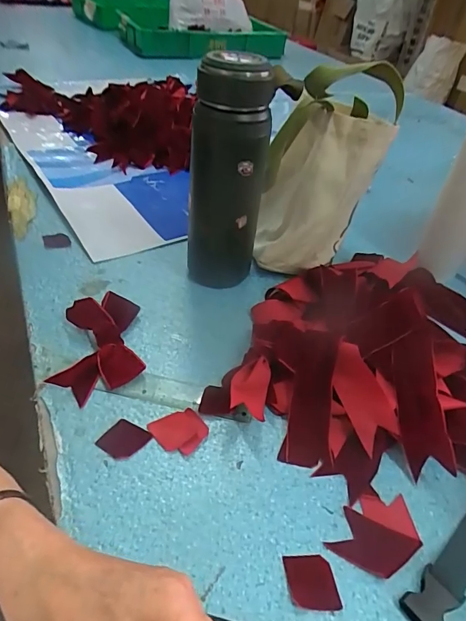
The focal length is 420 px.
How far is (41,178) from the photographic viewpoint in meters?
0.680

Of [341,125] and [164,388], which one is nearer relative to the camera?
[164,388]

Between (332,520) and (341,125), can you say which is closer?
(332,520)

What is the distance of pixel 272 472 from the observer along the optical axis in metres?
0.353

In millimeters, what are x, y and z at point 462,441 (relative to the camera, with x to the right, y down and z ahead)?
(200, 114, 365)

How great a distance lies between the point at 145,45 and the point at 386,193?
97.9cm

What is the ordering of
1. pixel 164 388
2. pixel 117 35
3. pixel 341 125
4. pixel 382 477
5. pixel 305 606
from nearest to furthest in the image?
pixel 305 606
pixel 382 477
pixel 164 388
pixel 341 125
pixel 117 35

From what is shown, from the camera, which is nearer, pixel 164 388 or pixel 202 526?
pixel 202 526

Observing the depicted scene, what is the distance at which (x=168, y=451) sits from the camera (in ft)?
1.172

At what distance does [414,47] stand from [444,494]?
2.705 m

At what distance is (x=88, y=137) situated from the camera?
83.7 cm

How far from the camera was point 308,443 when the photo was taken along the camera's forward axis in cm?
36.8

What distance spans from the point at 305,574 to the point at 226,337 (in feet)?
0.779

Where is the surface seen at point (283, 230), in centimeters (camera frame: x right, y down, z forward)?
(6.6, -10.3, 54.1)

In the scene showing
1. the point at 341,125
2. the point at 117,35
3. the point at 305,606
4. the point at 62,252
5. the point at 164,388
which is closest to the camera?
the point at 305,606

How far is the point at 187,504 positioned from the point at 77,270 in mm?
333

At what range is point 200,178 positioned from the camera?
0.442 m

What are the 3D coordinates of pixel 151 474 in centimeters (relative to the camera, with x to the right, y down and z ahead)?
(-6.7, 13.5, 34.3)

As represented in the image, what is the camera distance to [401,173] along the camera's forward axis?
87.4 cm

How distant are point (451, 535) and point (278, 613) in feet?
0.492

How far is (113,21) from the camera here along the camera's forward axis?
4.972ft

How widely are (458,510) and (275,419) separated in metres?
0.165

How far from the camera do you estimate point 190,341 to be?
0.457 m
